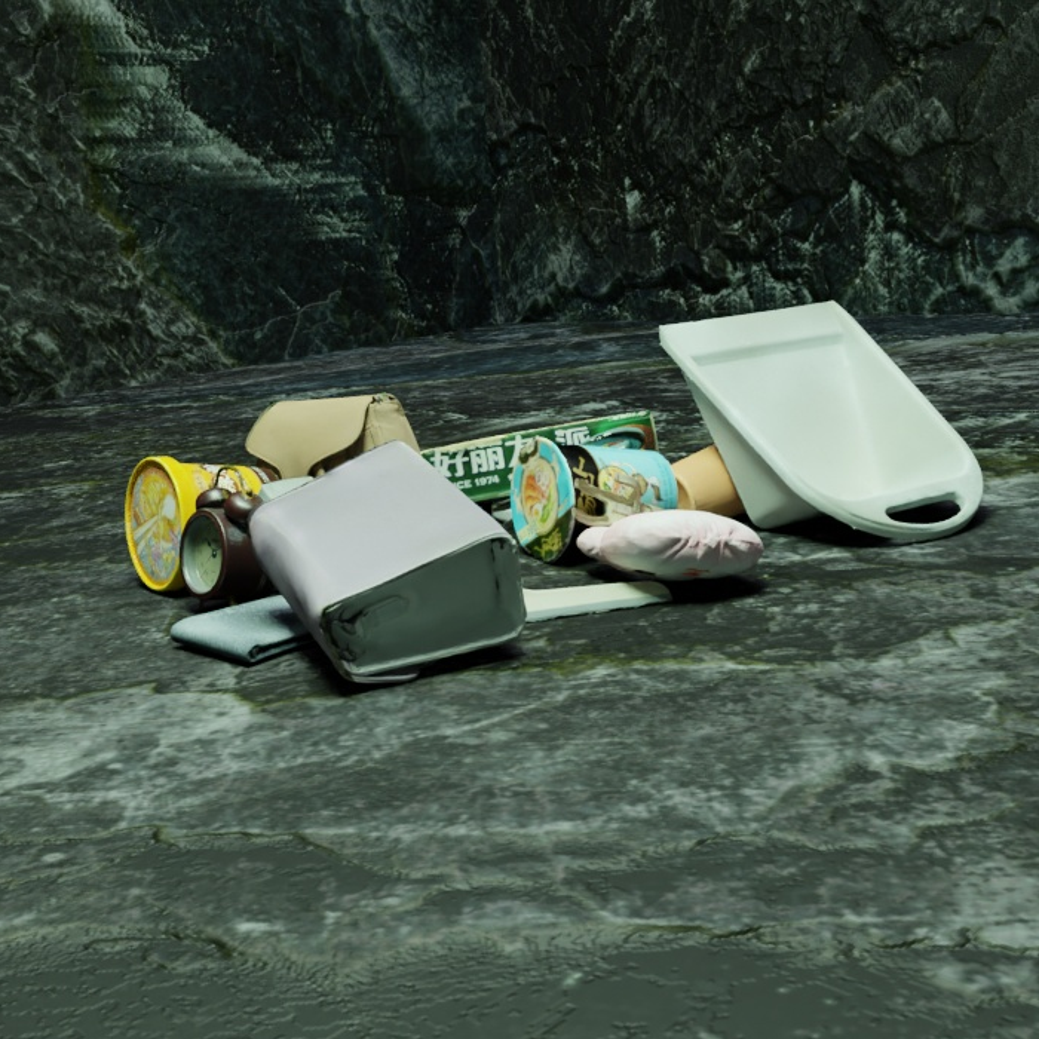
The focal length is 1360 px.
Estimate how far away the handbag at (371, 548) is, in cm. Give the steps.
Opposite edges: (298, 617), (494, 518)
True size across the line of sight ≈ 15.7 cm
Size in pixels = √((494 − 298)² + (617 − 518)²) = 220 px
Distance from the camera = focal length × true size ÷ size in pixels = 1360 × 15.7 ÷ 220 = 97.1 cm
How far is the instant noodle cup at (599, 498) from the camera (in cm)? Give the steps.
Opposite edges: (510, 500), (678, 500)
True size across the line of sight ≈ 14.9 cm
Size in pixels = 678 − 510 = 168 px
Distance from the camera = focal length × true size ÷ size in pixels = 1360 × 14.9 ÷ 168 = 120.6 cm
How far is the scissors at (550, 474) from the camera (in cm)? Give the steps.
Opposite edges: (503, 445), (641, 445)
True size across the line of sight ≈ 13.2 cm
Size in pixels = 641 − 503 = 138 px
Distance from the camera = focal length × true size ÷ size in pixels = 1360 × 13.2 ÷ 138 = 130.1 cm
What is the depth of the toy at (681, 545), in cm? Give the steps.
Opposite edges: (576, 545), (763, 545)
True size across the line of sight ≈ 14.6 cm
Size in pixels = 763 − 576 = 187 px
Distance from the camera = focal length × true size ÷ size in pixels = 1360 × 14.6 ÷ 187 = 106.2 cm
